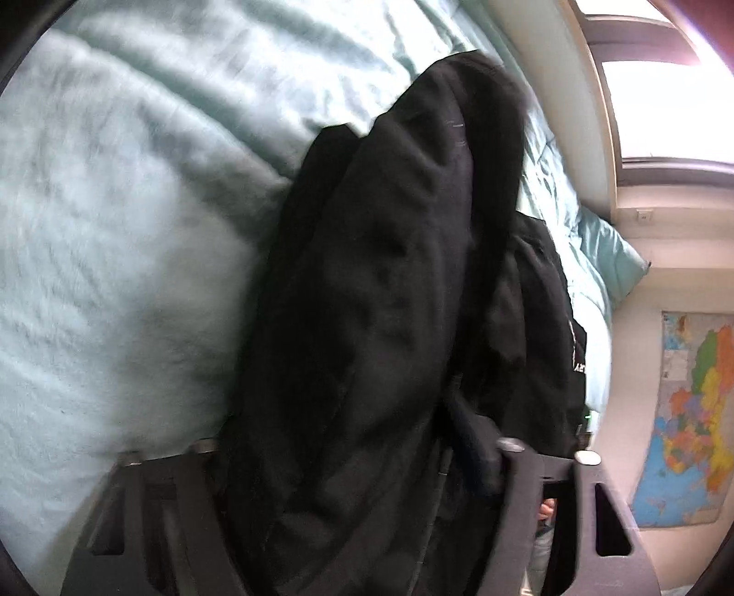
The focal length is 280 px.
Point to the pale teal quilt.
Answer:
(115, 229)

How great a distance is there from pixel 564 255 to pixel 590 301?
171mm

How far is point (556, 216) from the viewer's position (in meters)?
0.645

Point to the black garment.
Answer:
(381,294)

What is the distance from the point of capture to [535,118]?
47.7 centimetres

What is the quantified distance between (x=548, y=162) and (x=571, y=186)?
0.774 ft

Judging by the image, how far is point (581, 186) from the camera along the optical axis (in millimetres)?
705

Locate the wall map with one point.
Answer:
(688,413)

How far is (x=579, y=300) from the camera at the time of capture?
0.658 meters

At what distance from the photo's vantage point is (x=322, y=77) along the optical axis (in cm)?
13.8

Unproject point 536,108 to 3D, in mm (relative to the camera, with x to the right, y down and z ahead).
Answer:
(439, -517, 477)

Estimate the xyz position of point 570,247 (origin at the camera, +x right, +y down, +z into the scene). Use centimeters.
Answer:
(65.6, -20.8, 70.7)

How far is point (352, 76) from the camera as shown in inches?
6.22

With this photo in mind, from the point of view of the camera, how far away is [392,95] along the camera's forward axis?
0.193 metres

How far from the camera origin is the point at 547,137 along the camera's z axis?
529 mm
